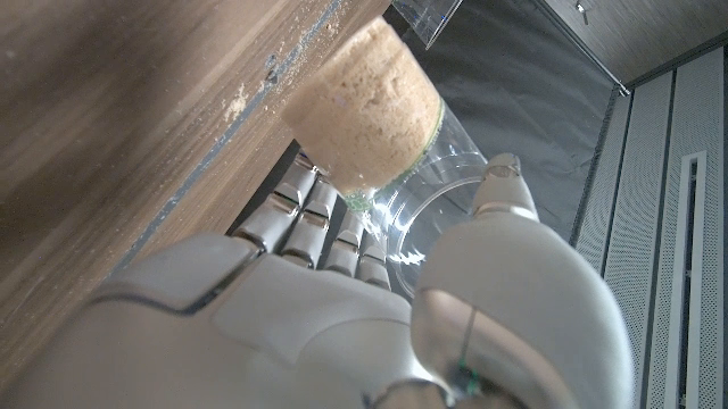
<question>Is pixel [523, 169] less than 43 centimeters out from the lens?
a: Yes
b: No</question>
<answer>b</answer>
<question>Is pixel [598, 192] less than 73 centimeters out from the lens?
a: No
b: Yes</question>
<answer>a</answer>
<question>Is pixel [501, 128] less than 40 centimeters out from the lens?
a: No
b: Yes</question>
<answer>a</answer>
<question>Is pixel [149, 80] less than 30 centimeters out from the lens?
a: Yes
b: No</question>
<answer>a</answer>
